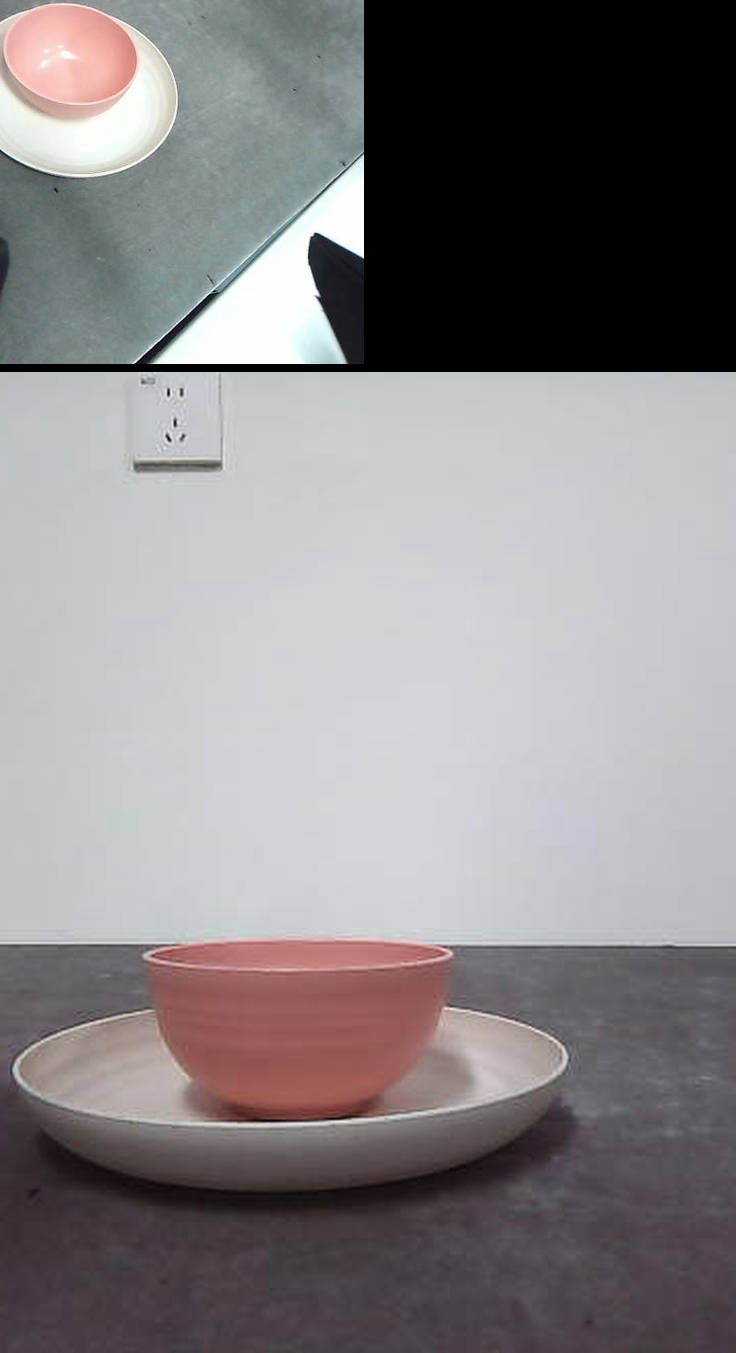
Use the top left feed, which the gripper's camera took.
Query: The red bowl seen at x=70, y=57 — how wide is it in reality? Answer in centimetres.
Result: 11.9 centimetres
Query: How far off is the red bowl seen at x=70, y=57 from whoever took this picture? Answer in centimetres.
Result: 42.9 centimetres
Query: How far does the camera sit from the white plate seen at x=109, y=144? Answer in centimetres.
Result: 39.6 centimetres
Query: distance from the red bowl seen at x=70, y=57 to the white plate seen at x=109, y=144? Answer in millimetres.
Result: 108 millimetres
